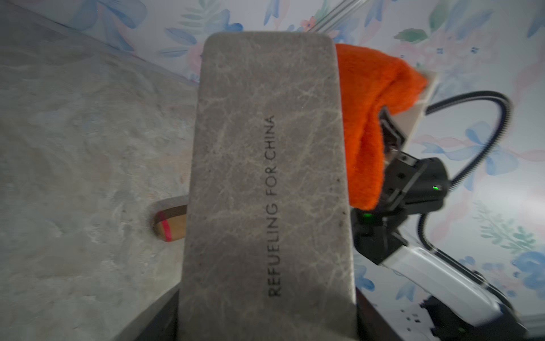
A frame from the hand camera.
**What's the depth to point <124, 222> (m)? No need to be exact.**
It's 0.31 m away.

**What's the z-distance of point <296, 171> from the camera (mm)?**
Close to 77 mm.

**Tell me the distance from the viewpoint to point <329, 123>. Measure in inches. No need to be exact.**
Point <329, 123> sits about 3 in away.

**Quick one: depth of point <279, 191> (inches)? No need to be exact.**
Point <279, 191> sits about 3 in away.

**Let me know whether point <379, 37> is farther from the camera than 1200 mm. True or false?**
False.

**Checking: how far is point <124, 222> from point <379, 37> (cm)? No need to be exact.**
Roughly 85 cm.

